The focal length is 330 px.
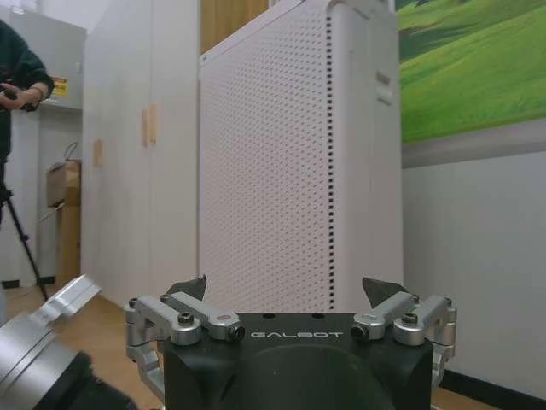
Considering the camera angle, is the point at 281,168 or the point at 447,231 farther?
the point at 447,231

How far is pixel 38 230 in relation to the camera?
255.9 centimetres

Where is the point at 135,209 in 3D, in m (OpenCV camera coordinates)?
(-0.633, 0.013, 1.571)

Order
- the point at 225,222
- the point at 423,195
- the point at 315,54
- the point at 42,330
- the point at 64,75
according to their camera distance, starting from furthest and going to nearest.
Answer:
the point at 64,75, the point at 423,195, the point at 225,222, the point at 315,54, the point at 42,330

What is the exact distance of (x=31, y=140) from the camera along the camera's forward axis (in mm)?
2574

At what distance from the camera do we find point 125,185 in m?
1.672

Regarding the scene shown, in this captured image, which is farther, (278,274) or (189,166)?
(189,166)

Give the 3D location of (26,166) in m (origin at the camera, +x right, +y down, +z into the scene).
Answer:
(-1.870, -0.314, 2.538)

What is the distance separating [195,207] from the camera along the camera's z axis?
1.156 m

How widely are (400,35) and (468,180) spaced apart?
559 mm

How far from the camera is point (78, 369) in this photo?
27.8cm

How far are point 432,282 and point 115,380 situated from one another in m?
1.098

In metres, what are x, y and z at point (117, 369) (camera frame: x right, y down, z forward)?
(-0.555, 0.594, 1.208)

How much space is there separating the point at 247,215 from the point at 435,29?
0.851m

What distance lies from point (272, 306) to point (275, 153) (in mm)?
374

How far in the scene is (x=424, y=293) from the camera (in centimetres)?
104.8

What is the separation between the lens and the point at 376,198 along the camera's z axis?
0.779 m

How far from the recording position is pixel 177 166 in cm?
126.5

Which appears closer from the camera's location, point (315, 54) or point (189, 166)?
point (315, 54)

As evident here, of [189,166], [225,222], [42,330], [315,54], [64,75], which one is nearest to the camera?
[42,330]

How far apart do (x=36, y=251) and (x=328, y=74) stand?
2.717m

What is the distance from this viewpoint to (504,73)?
918 mm

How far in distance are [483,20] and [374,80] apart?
1.546ft
